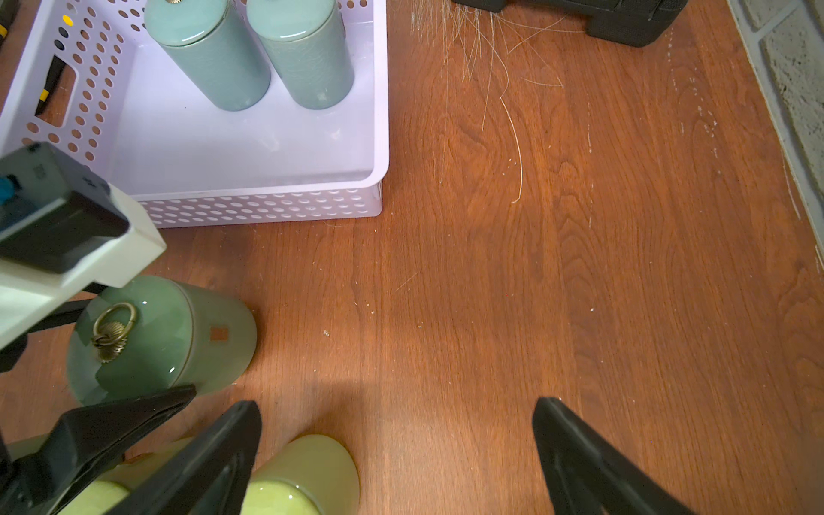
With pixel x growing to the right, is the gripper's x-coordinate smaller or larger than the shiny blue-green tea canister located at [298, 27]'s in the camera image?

larger

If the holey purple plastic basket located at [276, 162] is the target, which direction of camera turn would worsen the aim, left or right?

right

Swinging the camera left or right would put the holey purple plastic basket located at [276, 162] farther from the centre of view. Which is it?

right

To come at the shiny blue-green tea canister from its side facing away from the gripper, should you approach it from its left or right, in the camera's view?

left

